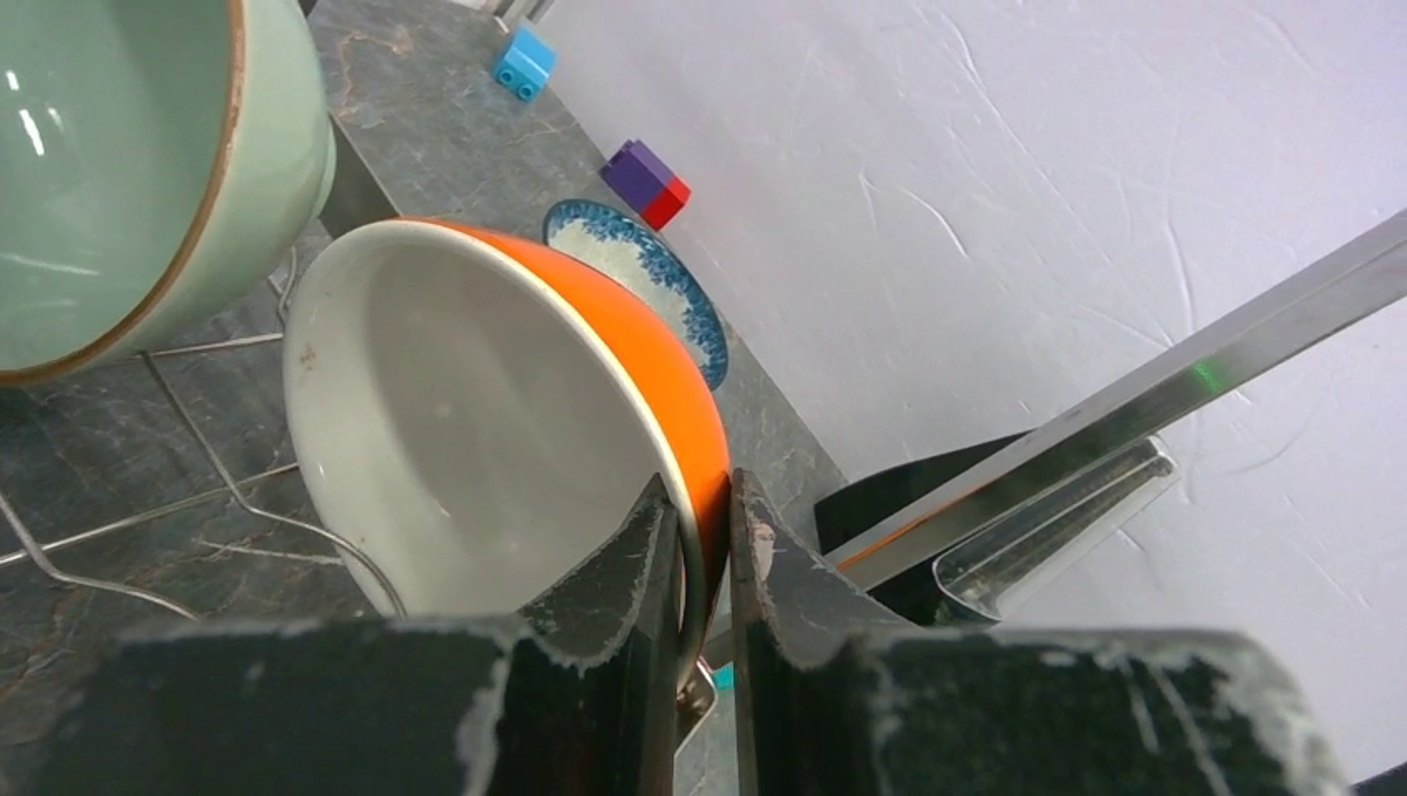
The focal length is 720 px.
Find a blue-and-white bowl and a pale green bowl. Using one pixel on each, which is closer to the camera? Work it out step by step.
Blue-and-white bowl: at (593, 232), depth: about 38.1 cm
Pale green bowl: at (163, 106), depth: about 17.9 cm
Compare the depths: 17.9 < 38.1
Answer: pale green bowl
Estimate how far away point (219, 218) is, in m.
0.131
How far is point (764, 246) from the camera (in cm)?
56.8
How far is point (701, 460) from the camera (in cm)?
12.7
